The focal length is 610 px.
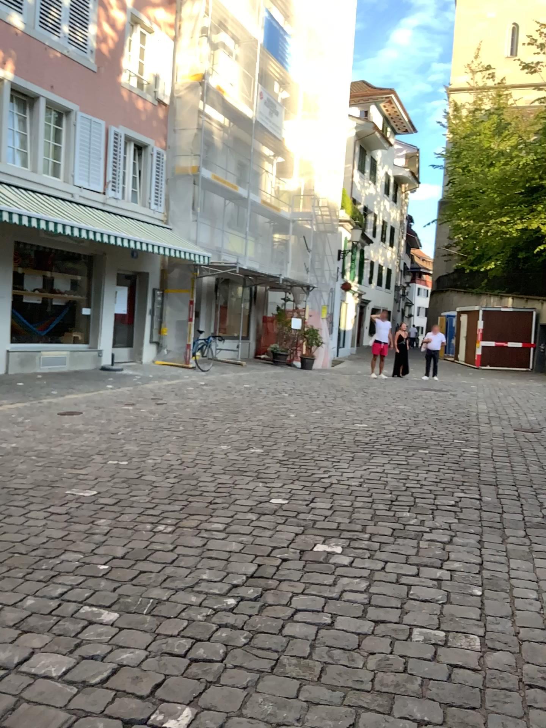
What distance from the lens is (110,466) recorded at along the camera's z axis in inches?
192

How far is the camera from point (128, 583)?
2795 mm

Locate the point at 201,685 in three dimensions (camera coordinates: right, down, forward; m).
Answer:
(-0.24, 1.11, 2.06)

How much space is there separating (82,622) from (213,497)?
1.68 metres

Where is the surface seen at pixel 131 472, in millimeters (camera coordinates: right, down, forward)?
(-1090, 897, 4711)

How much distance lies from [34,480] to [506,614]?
3341 millimetres

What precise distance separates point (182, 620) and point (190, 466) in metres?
2.46

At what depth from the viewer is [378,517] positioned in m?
3.72

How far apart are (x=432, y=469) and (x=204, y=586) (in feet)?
8.50

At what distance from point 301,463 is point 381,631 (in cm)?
262

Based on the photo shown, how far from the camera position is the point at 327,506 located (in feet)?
12.9

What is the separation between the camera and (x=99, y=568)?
9.67 ft

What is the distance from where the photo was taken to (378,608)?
257 centimetres

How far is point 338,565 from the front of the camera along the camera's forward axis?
3.01 metres

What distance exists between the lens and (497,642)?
231 cm

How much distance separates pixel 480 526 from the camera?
11.8 ft

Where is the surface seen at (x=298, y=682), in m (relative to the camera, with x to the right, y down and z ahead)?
(0.09, 1.11, 2.07)
